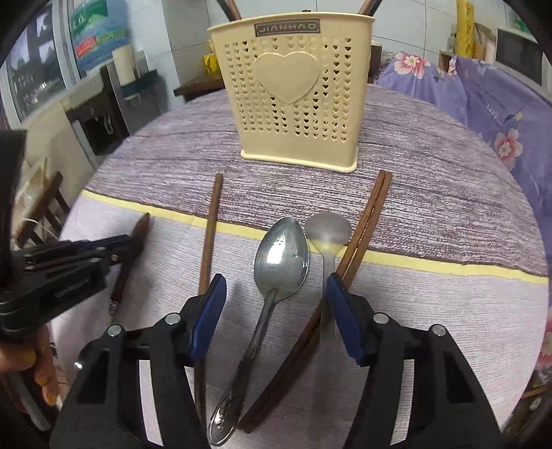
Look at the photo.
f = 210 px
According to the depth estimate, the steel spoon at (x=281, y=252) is 13.2cm from the camera.
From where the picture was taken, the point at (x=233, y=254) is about 15.7cm away.
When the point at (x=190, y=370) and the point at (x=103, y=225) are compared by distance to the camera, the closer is the point at (x=190, y=370).
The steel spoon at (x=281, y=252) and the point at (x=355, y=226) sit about 7.0cm from each other.
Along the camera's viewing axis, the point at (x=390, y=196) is 17.9cm out.
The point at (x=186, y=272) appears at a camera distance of 15.0cm.
